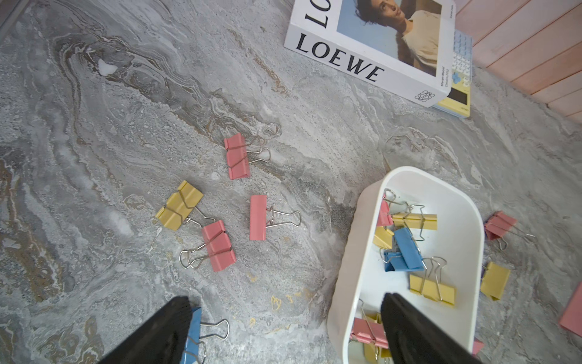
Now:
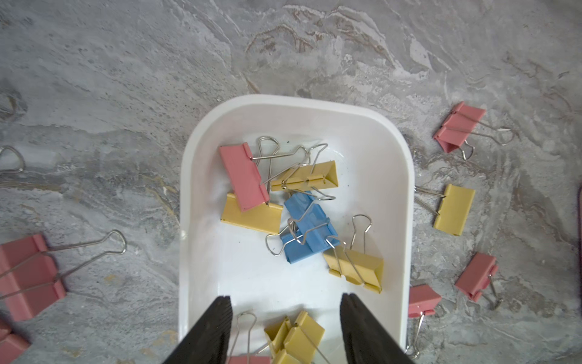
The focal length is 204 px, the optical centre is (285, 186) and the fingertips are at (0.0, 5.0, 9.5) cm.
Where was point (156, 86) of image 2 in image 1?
[340, 144]
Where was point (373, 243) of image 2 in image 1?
[447, 276]
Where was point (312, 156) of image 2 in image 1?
[415, 209]
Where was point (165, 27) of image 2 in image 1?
[352, 118]
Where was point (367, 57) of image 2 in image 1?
[446, 166]
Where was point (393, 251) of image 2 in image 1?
[466, 280]
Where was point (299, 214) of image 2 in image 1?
[405, 240]
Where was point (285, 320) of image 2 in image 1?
[379, 313]
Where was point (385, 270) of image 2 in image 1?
[457, 294]
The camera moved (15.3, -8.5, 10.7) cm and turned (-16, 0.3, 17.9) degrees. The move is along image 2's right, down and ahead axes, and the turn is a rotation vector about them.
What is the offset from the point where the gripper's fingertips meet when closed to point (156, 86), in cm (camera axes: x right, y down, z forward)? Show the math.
In image 1: (340, 144)
Lens distortion: small
Without the rotation = (340, 144) rotated by (16, -0.3, -17.9) degrees = (318, 63)
Shift in x = 318 - 156 = 162 px
Pixels from centre = 318 - 285 = 33 px
Depth = (focal length * move right - pixels from centre * move ahead) / shift = (204 * 15.3 - 33 * 10.7) / 162 = (3121.2 - 353.1) / 162 = 2768.1 / 162 = 17.1 cm
Right of the camera: about -10.8 cm
Down from the camera: about -7.8 cm
From the fingertips = (right, down, depth) - fingertips = (-10.8, -7.8, 17.1) - (0.0, 5.0, 9.5) = (-10.8, -12.8, 7.6) cm
Between the fingers? no
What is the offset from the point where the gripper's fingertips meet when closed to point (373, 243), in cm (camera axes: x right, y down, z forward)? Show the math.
In image 1: (447, 276)
Lens distortion: small
Without the rotation = (447, 276) rotated by (16, -0.3, -17.9) degrees = (448, 165)
Shift in y = 165 - 243 = -78 px
Pixels from centre = 165 - 186 = -21 px
Depth = (focal length * move down - pixels from centre * move ahead) / shift = (204 * (-8.5) - (-21) * 10.7) / (-78) = (-1734 - (-224.7)) / (-78) = -1509.3 / (-78) = 19.3 cm
Right of the camera: about 8.3 cm
Down from the camera: about 5.0 cm
From the fingertips = (right, down, depth) - fingertips = (8.3, 5.0, 19.3) - (0.0, 5.0, 9.5) = (8.3, 0.0, 9.8) cm
Between the fingers? no
